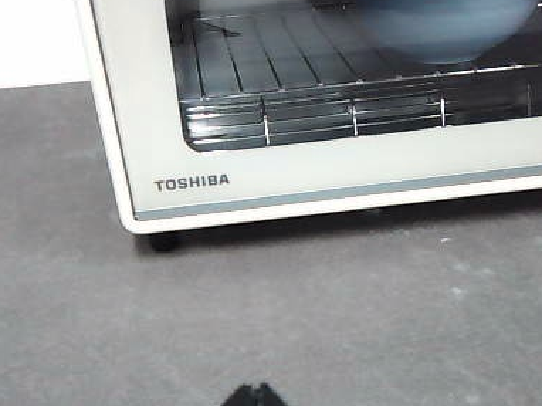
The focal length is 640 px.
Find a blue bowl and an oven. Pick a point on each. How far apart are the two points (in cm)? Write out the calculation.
Blue bowl: pixel (446, 14), depth ≈ 32.2 cm
Oven: pixel (399, 29), depth ≈ 32.3 cm
Difference across the image ≈ 2.4 cm
Depth difference = 32.3 − 32.2 = 0.1 cm
Total distance = √(difference across the image² + depth difference²) = √(2.4² + 0.1²) = 2.4 cm
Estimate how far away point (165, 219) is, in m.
0.361
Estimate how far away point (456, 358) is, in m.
0.299
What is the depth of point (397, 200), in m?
0.368
